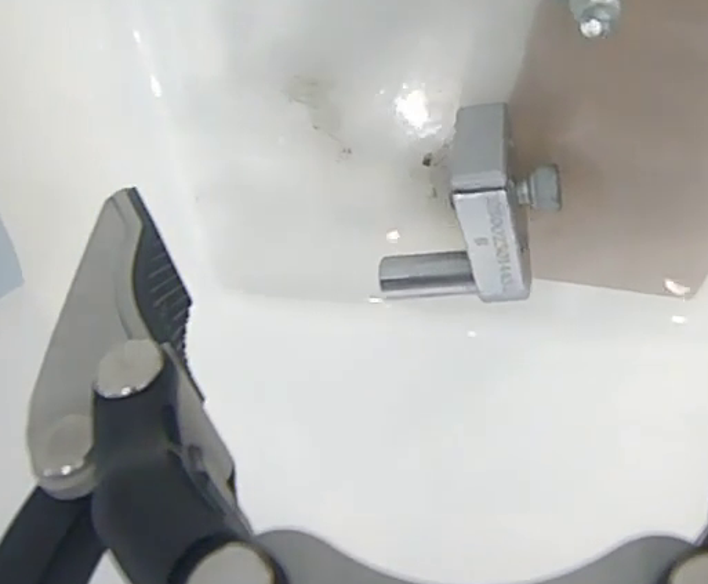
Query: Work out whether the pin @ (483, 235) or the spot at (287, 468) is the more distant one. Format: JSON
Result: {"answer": "spot at (287, 468)"}
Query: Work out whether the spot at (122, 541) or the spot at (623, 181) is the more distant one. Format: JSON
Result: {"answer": "spot at (623, 181)"}
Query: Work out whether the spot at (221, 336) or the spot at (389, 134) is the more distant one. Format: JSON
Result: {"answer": "spot at (221, 336)"}
